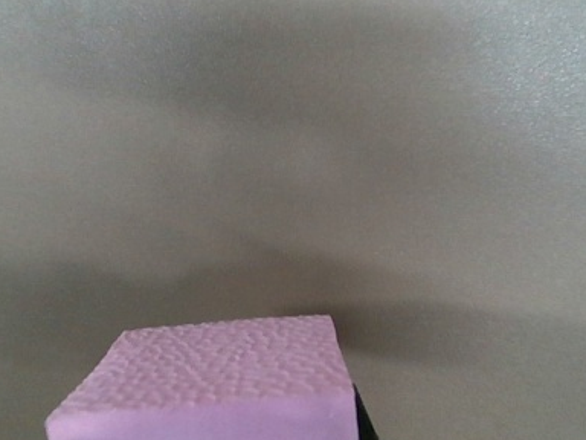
Operator: Find the distance between the surface at column 272, row 63 and the camera.
Robot: About 7.5 inches
Operator: If I'm looking through this camera, how far away is the pink foam cube at column 206, row 425?
Robot: About 4.5 inches
Operator: How far is the pink foam cube at column 206, row 425 to the surface at column 46, row 58?
Robot: About 6.1 inches
Operator: Which has the larger distance to the camera, the surface at column 113, row 394 or the surface at column 74, row 275?
Robot: The surface at column 74, row 275
Operator: What's the depth of the surface at column 223, row 361 in this frame?
Robot: About 5.3 inches
Operator: Estimate how far from the lens the surface at column 113, row 401 is.
Robot: About 4.6 inches
Operator: Estimate how far from the lens the surface at column 46, row 58 is.
Robot: About 8.2 inches
Operator: what depth is the surface at column 292, row 58 at
Robot: About 7.4 inches
